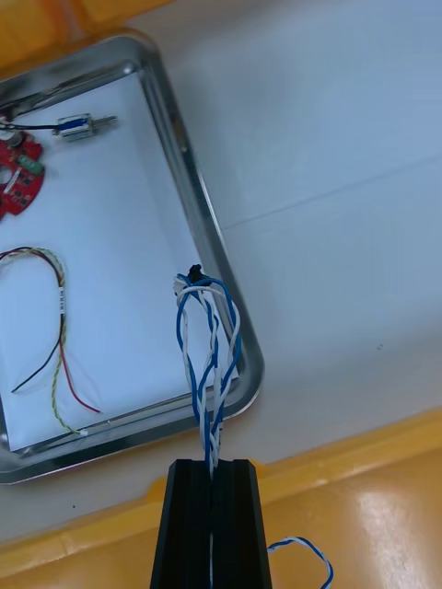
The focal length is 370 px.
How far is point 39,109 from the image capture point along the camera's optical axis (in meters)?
0.345

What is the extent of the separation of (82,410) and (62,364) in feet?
0.146

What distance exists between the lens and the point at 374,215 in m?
0.316

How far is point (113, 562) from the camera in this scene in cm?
30.8

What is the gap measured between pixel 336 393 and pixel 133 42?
35.2 centimetres

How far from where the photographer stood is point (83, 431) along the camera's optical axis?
0.313 m

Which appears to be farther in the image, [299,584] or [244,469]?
[299,584]

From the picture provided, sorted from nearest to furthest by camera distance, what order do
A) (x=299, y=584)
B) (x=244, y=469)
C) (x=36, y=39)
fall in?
(x=244, y=469) → (x=299, y=584) → (x=36, y=39)

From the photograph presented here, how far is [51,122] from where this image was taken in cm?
34.3

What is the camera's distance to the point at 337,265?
316mm

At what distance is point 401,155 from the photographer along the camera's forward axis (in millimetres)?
318

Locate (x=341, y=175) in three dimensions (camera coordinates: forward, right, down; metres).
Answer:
(0.321, 0.113, -0.106)

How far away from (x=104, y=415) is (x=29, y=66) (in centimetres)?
31.9

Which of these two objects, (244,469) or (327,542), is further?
(327,542)

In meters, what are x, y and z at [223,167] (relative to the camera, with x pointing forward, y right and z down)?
(0.329, 0.009, -0.115)

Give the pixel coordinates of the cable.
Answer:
(208, 359)

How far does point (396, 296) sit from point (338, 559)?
22.3 centimetres

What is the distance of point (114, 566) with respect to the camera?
30.7 centimetres
